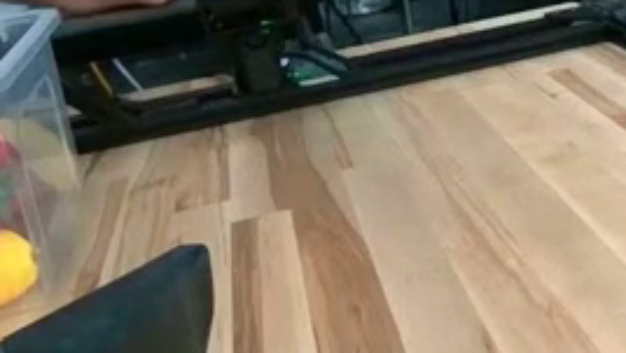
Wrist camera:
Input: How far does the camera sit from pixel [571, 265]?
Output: ~0.425 m
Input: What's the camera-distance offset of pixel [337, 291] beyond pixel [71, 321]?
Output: ~0.368 m
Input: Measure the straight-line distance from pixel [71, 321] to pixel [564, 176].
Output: ~0.485 m
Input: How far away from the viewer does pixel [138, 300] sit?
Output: ~0.090 m
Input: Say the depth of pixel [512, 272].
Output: ~0.430 m
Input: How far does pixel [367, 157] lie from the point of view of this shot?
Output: ~0.619 m
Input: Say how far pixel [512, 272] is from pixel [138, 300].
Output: ~0.369 m
